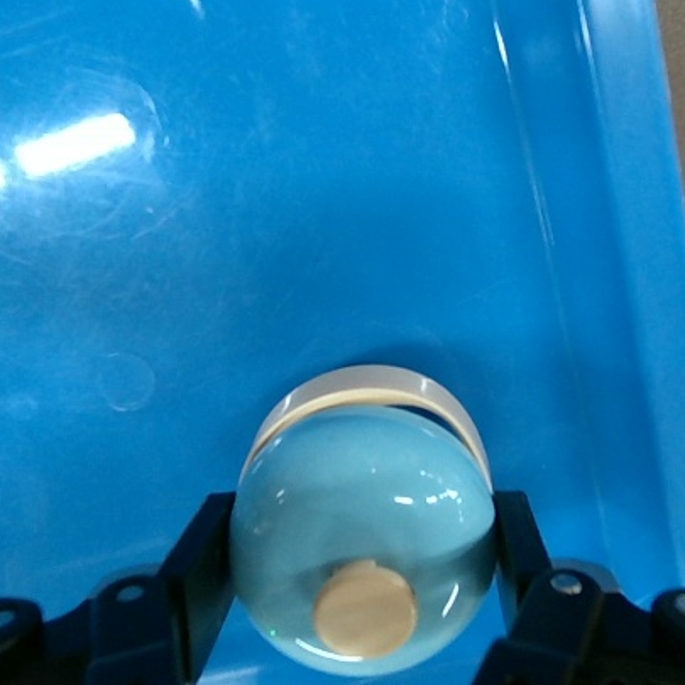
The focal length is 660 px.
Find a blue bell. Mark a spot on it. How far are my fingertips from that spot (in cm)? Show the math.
Where the fingertips would meet: at (365, 520), depth ≈ 16.4 cm
Blue bell: at (362, 550), depth ≈ 12.2 cm
Forward = object depth - fingertip depth = 12.2 - 16.4 = -4.2 cm
Right of the fingertips ≈ 0.2 cm
Down from the fingertips ≈ -0.9 cm
Straight-line distance = √(forward² + right² + down²) = √((-4.2)² + 0.2² + (-0.9)²) = 4.3 cm
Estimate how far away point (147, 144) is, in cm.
15.7
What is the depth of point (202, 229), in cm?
16.2
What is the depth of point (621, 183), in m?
0.13
